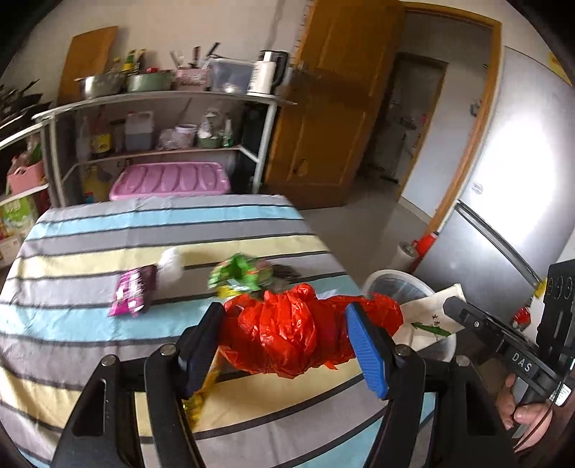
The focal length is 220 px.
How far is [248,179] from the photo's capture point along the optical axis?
1.26 m

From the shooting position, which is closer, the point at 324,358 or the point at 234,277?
the point at 324,358

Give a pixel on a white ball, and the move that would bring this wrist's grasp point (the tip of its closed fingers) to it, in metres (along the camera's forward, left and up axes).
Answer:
(171, 265), offset (0.108, 0.134, 0.014)

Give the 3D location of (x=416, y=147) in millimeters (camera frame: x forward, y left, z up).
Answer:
(2069, -1553, 1174)

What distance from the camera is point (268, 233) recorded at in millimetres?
381

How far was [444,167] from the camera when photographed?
1862 millimetres

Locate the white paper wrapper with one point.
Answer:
(431, 320)

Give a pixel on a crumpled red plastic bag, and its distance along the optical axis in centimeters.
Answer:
(288,335), 9.9 centimeters

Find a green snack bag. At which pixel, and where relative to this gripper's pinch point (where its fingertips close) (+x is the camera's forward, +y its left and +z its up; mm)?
(241, 274), offset (95, 44, 7)

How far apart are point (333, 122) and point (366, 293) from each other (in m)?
1.23

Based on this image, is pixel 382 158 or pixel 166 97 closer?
pixel 166 97

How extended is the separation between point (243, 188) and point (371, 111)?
107.8 cm

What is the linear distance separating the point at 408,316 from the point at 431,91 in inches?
142.68

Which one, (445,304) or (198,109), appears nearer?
(445,304)

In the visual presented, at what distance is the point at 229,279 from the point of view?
0.23 metres

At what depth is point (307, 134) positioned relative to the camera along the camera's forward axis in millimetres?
1200

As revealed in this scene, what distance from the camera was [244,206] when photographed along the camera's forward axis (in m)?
0.43

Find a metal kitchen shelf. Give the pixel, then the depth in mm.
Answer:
(163,95), 632 mm

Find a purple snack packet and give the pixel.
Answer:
(133,292)

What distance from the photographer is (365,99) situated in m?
1.20

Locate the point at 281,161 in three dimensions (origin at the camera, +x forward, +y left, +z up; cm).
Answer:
(124.3, 1.9, 50.6)

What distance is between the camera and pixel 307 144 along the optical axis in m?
1.25

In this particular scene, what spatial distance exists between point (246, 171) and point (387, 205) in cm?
170.1
